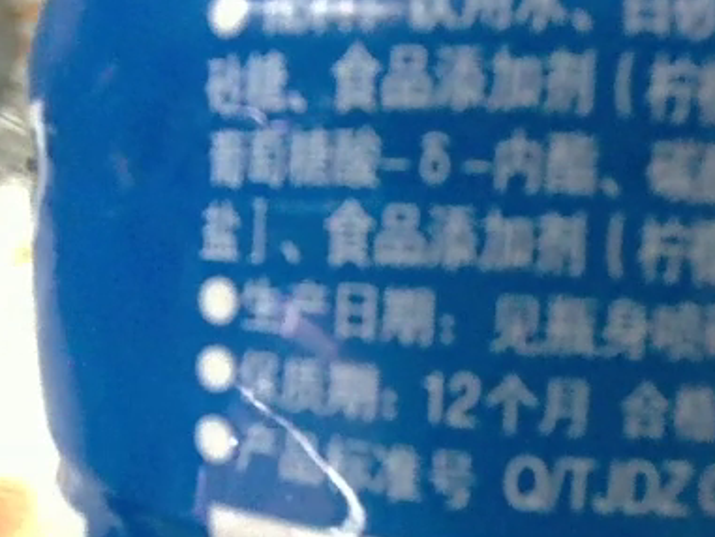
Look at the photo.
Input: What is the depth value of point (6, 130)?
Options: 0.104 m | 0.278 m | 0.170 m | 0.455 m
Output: 0.455 m
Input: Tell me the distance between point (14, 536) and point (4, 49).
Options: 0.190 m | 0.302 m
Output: 0.302 m
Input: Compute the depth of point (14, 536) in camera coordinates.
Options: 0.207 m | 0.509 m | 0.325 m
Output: 0.325 m
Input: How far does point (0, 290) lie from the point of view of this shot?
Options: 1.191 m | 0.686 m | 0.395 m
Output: 0.395 m
